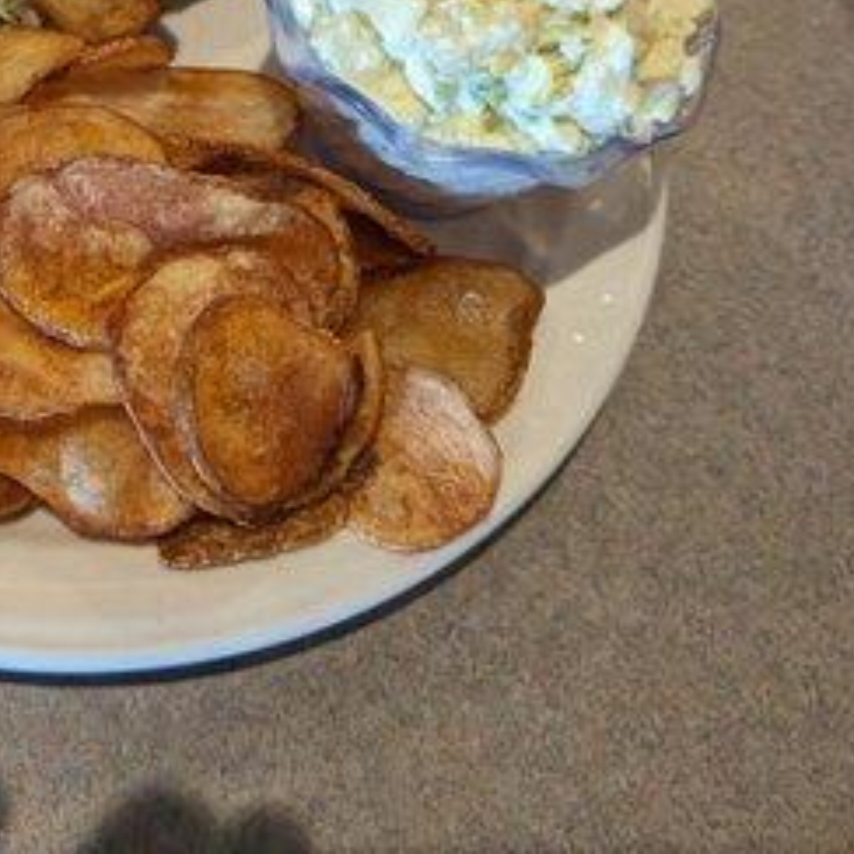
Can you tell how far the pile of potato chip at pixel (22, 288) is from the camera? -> The pile of potato chip at pixel (22, 288) sits about 442 millimetres away.
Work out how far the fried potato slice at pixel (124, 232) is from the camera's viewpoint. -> About 448 millimetres.
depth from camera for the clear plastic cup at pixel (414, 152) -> About 471 millimetres from the camera.
